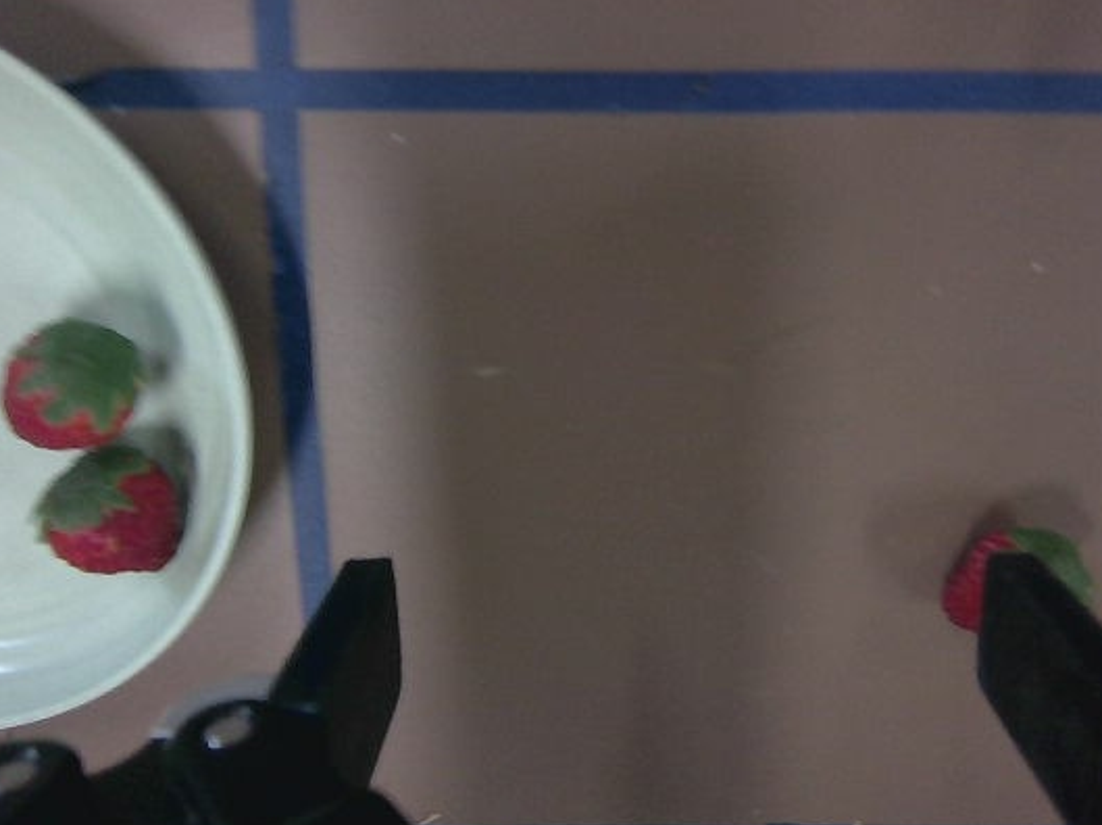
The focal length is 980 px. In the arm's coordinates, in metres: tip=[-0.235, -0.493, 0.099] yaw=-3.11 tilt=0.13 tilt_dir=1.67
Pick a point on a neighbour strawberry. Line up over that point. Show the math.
Neighbour strawberry: pixel (963, 590)
Where the gripper would land: (665, 365)
Offset right in the picture ~ 0.080 m
Offset up in the picture ~ -0.062 m
Picture right, in the arm's axes = (cos(yaw), sin(yaw)) = (cos(-3.11), sin(-3.11)) = (-1.000, -0.032)
Picture up, in the arm's axes = (-sin(yaw), cos(yaw)) = (0.032, -1.000)
Move = offset right * picture right + offset up * picture up = 0.080 * (-1.000, -0.032) + (-0.062) * (0.032, -1.000) = (-0.082, 0.059) m
New position = tip + move = (-0.235, -0.493) + (-0.082, 0.059) = (-0.317, -0.434) m
Distance to move = sqrt((-0.082)**2 + 0.059**2) = 0.101 m
Already lined up (within 0.02 m)? 0.101 >= 0.02, so no
